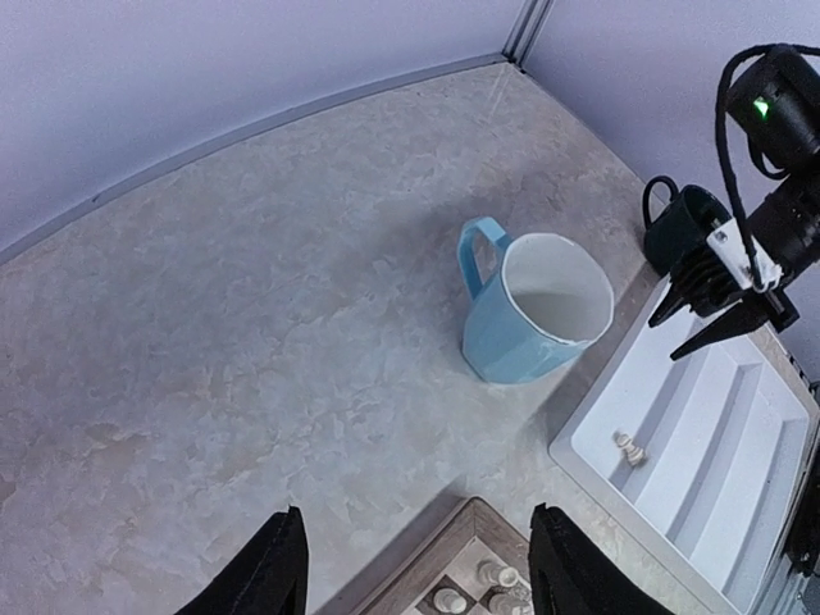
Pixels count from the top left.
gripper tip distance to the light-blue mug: 0.276 m.
